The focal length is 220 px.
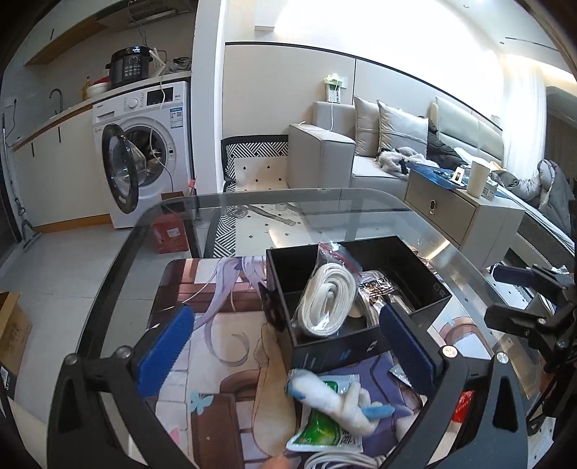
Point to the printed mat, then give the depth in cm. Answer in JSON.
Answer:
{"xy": [216, 361], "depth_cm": 19.6}

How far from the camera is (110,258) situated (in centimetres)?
96.8

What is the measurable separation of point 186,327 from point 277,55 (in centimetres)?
181.8

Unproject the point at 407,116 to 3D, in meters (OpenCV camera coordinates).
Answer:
(0.874, -0.898, 1.255)

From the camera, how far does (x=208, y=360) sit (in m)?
0.196

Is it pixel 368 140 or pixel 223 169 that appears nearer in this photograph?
pixel 368 140

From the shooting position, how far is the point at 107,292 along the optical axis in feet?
0.823

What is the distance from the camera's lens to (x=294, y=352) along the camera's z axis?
0.148 metres

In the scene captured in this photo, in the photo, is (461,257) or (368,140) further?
(368,140)

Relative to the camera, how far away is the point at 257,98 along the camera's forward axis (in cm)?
141.2

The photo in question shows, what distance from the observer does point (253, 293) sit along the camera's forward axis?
280 mm

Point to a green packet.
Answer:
(325, 433)

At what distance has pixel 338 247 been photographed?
249 millimetres

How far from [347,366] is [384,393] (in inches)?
2.04

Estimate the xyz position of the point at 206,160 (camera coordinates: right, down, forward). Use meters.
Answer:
(-0.453, -0.443, 1.123)

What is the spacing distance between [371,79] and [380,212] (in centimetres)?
160.1

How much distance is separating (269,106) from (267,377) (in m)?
1.720

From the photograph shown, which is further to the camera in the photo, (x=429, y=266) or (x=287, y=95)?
(x=287, y=95)

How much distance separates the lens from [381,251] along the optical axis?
0.913ft
